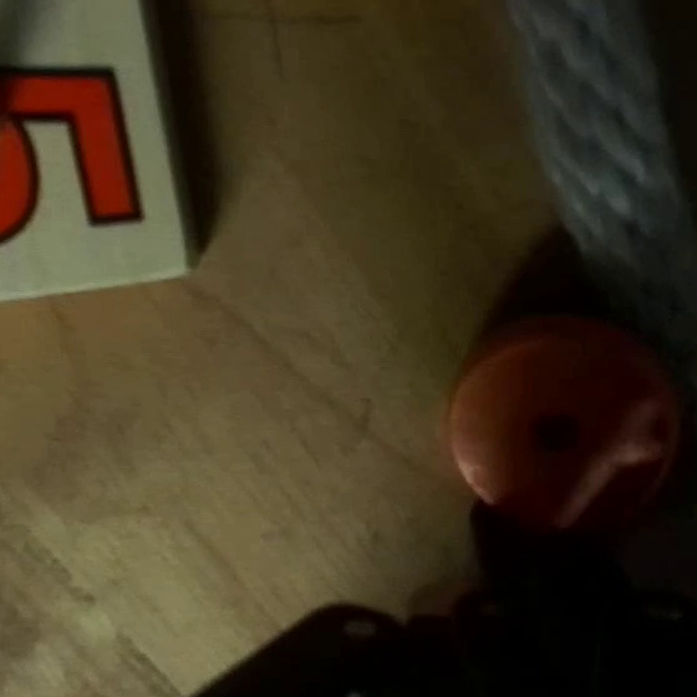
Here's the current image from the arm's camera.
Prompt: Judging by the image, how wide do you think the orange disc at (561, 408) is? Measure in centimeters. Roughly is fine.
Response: Approximately 3cm.

